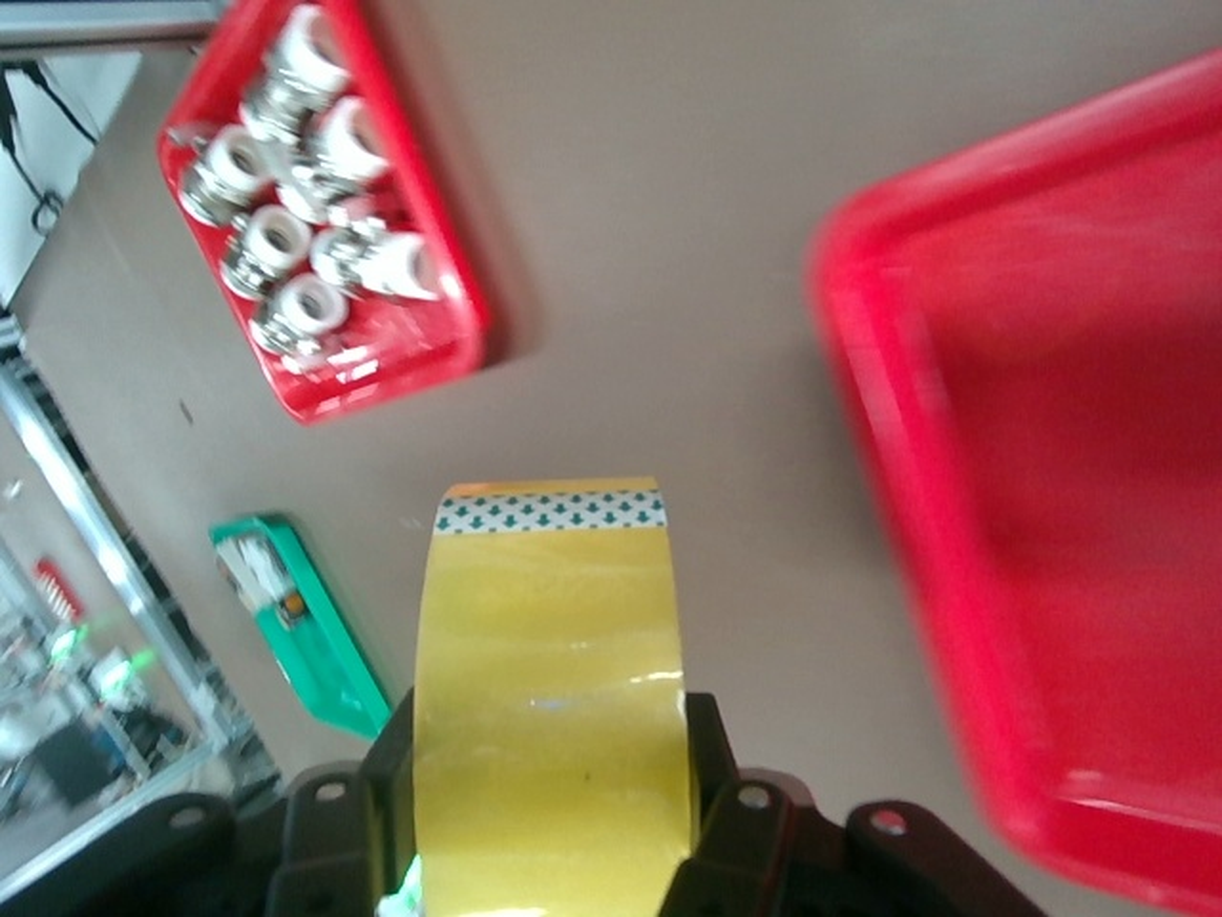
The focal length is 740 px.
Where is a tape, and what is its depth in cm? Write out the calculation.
Location: (548, 755)
Opposite edges: (417, 707), (682, 695)
Span in pixels = √((682 - 417)² + (707 - 695)²) = 265 px
True span ≈ 5.3 cm
Depth = focal length × true span / span in pixels = 740 × 5.3 / 265 = 14.8 cm
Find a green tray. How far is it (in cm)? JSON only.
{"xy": [325, 667], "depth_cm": 98.8}
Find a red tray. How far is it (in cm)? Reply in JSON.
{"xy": [1020, 291], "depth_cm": 27.8}
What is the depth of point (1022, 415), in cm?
29.8
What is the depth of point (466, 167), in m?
0.44
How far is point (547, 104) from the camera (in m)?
0.38
